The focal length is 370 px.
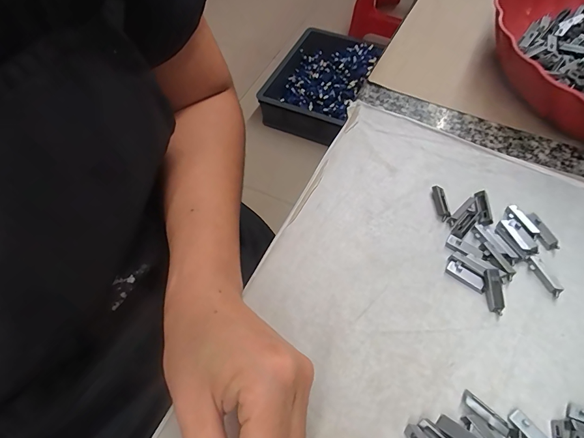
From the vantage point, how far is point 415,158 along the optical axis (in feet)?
0.926

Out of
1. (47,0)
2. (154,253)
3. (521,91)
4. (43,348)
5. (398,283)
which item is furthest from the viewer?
(521,91)

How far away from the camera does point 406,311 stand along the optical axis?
0.223 meters

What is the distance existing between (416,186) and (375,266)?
73mm

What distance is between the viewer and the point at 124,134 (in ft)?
0.633

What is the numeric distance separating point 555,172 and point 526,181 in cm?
2.2

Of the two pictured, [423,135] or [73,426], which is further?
[423,135]

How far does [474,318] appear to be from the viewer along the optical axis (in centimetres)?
21.9

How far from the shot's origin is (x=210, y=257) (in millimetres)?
210

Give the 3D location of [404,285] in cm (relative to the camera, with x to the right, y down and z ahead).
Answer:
(7.0, 4.1, 23.0)

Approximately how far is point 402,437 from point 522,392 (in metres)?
0.070

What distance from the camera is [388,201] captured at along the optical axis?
0.265 meters

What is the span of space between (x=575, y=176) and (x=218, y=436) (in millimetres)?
279

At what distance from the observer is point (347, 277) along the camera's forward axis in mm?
235

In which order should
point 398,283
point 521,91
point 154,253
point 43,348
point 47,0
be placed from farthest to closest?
point 521,91
point 154,253
point 398,283
point 43,348
point 47,0

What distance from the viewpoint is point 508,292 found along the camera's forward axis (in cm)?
22.6

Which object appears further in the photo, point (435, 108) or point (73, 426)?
point (435, 108)

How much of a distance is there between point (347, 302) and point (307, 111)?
1.073 meters

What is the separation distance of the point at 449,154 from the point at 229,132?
6.84 inches

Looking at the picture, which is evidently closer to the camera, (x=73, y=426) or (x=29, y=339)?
(x=29, y=339)

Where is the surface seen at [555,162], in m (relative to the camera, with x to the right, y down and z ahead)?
(0.193, -0.041, 0.272)

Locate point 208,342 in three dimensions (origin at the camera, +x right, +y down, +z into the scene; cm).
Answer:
(-3.6, 5.3, 16.0)

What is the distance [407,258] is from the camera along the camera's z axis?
0.784 ft
